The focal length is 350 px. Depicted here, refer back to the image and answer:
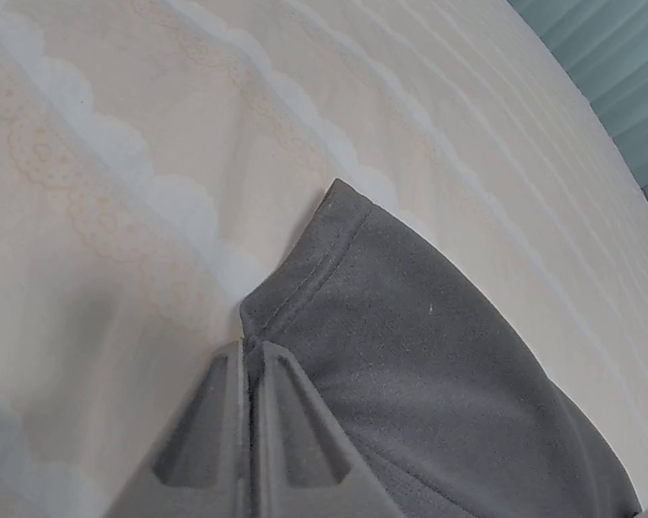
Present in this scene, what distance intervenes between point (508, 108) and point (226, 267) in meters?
0.353

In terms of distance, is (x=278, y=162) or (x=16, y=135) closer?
(x=16, y=135)

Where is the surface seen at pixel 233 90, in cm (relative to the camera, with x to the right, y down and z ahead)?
(-3.5, -6.6, 12.5)

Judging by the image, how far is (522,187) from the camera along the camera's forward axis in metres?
0.273

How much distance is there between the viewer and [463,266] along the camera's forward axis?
0.184m

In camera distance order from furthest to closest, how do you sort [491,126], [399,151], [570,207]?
1. [570,207]
2. [491,126]
3. [399,151]

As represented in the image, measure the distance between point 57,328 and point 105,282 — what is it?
17mm

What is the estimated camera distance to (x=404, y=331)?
13.4 centimetres

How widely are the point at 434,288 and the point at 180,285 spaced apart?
98 millimetres

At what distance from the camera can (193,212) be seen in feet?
0.338

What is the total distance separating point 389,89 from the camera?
0.644ft

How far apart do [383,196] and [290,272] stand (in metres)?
0.069

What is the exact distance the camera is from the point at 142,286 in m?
0.089

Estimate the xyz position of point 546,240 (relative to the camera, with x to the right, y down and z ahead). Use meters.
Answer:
(0.181, -0.007, 0.271)

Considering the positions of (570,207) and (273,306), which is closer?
(273,306)

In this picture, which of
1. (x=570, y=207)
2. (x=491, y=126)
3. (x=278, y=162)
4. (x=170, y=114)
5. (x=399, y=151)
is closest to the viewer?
(x=170, y=114)

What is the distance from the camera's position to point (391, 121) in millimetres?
185

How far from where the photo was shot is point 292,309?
11.0 cm

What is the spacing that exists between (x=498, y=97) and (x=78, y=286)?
15.11 inches

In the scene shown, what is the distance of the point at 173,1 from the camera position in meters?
0.121

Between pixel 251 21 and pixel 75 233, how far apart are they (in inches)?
5.33

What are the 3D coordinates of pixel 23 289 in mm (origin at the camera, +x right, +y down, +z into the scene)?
(-73, 12, 69)

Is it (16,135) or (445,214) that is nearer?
(16,135)
